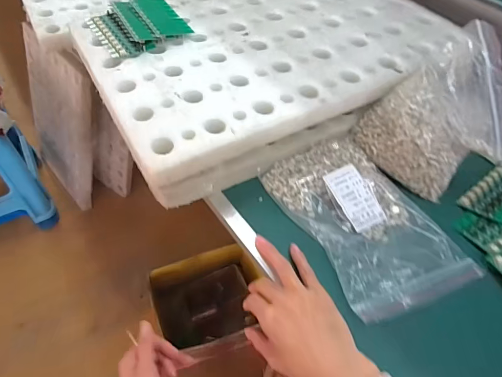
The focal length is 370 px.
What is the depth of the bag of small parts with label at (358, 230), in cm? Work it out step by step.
Edge pixels: (312, 146), (427, 303)
Actual span ≈ 24.2 cm
Span in pixels = √((427 - 312)² + (303 - 146)²) = 195 px
Distance = focal length · actual span / span in pixels = 370 · 24.2 / 195 = 45.9 cm
